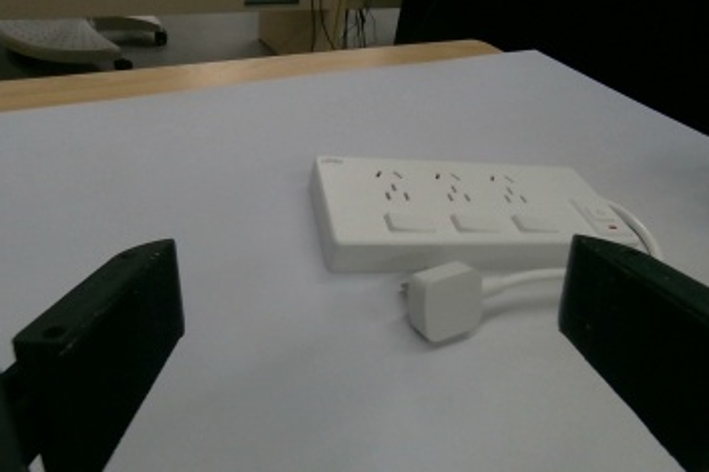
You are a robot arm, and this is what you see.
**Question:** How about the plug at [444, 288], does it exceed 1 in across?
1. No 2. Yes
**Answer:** 2

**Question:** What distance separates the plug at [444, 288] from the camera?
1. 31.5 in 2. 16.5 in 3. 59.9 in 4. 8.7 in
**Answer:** 4

